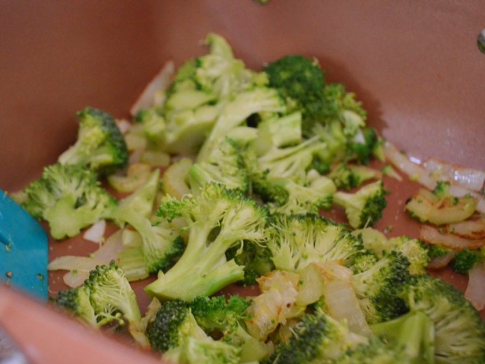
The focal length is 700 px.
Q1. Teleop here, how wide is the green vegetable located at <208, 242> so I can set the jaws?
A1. That'd be about 42 mm.

